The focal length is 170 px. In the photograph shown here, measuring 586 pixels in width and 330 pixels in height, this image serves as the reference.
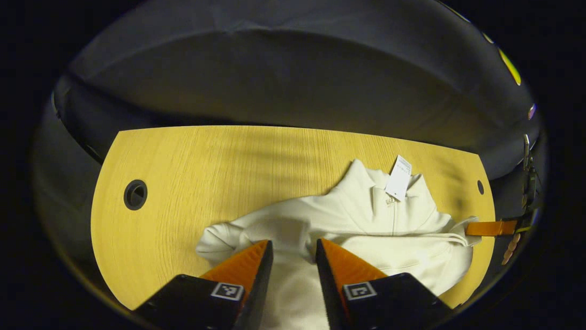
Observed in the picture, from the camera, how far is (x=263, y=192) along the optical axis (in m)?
0.19

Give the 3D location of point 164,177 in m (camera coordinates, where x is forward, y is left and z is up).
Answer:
(0.191, 0.180, -0.018)

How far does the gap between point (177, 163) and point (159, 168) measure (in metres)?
0.03

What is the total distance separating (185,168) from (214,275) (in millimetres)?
173

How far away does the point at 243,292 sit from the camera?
0.06m

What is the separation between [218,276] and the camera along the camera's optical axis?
0.251 ft

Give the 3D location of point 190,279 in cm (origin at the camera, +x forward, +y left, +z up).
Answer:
(6.0, 5.6, -6.9)

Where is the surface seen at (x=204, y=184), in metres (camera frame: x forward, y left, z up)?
(0.193, 0.110, -0.027)

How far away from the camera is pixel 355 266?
0.09 m

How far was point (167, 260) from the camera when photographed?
13.7 centimetres

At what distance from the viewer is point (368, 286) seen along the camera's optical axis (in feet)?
0.19

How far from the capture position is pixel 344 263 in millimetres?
94

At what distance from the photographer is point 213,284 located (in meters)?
0.06

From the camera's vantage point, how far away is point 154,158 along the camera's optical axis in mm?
201

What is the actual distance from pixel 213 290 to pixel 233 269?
3.5cm
